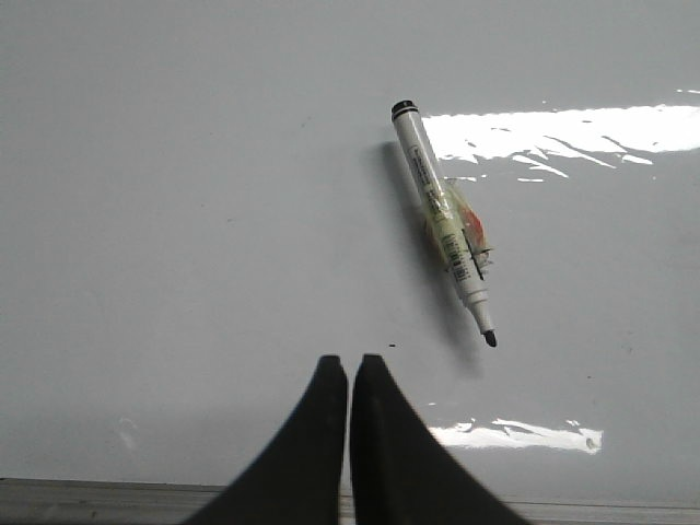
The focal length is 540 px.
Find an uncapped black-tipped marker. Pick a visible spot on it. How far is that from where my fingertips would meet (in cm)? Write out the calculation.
Where the fingertips would meet: at (348, 394), depth: about 11.6 cm
Uncapped black-tipped marker: at (440, 219), depth: about 26.9 cm
Forward = object depth - fingertip depth = 26.9 - 11.6 = 15.3 cm
Right of the fingertips: about 4.5 cm
Down from the fingertips: about -4.4 cm
Total distance = sqrt(forward^2 + right^2 + down^2) = sqrt(15.3^2 + 4.5^2 + (-4.4)^2) = 16.5 cm
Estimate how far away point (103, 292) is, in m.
0.28
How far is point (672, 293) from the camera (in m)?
0.28
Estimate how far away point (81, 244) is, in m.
0.29
